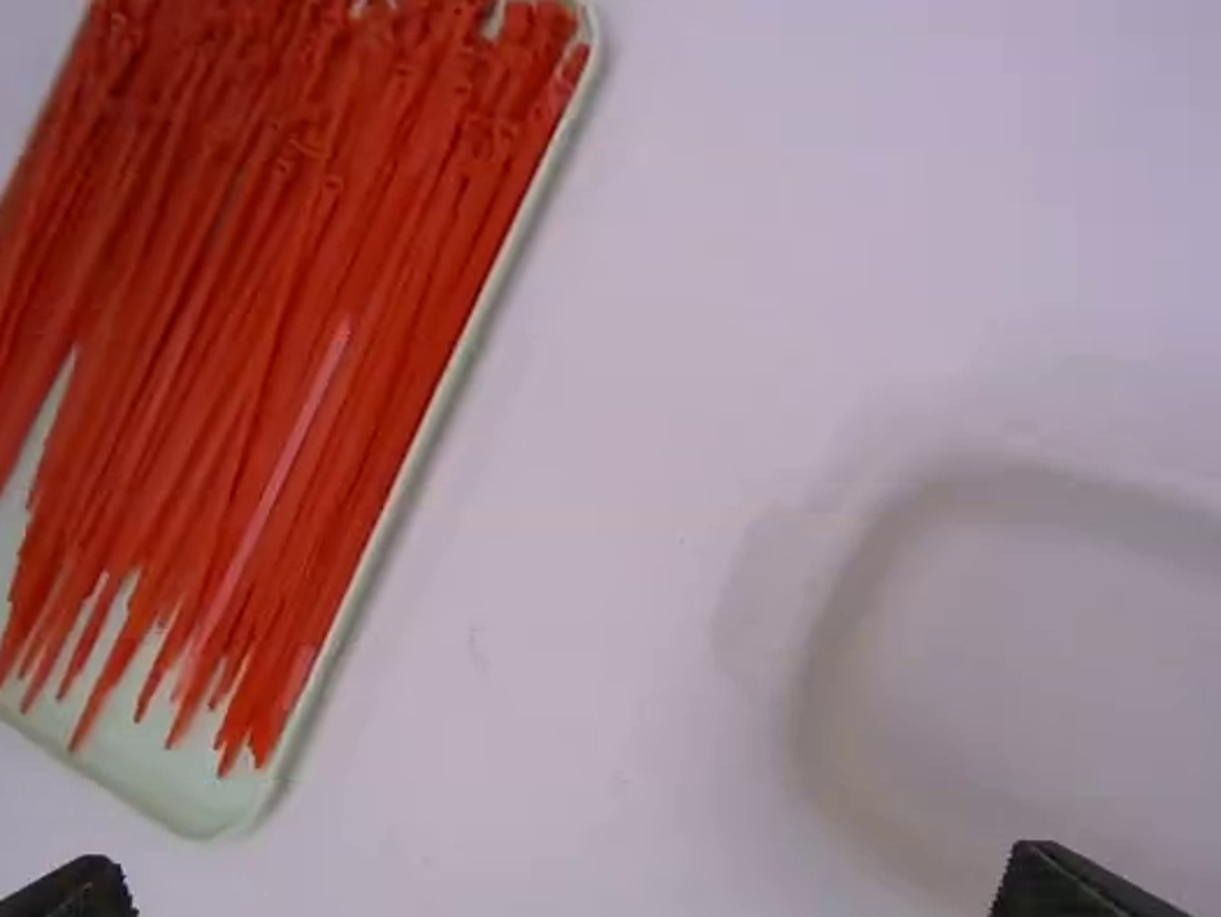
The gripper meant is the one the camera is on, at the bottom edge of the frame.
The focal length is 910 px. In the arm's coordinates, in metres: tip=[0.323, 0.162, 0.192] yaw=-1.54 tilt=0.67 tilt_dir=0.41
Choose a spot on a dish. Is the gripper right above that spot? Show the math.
Dish: at (1068, 676)
Where the gripper would land: (757, 770)
Offset right in the image ≈ 0.099 m
Offset up in the image ≈ 0.030 m
Image right, in the arm's axes = (cos(yaw), sin(yaw)) = (cos(-1.54), sin(-1.54)) = (0.031, -1.000)
Image up, in the arm's axes = (-sin(yaw), cos(yaw)) = (1.000, 0.031)
Move = offset right · image right + offset up · image up = 0.099 · (0.031, -1.000) + 0.030 · (1.000, 0.031) = (0.033, -0.098) m
Target = tip + move = (0.323, 0.162) + (0.033, -0.098) = (0.356, 0.064) m
Distance to move = √(0.033² + (-0.098)²) = 0.103 m
Lined up (within 0.02 m)? 0.103 ≥ 0.02, so no
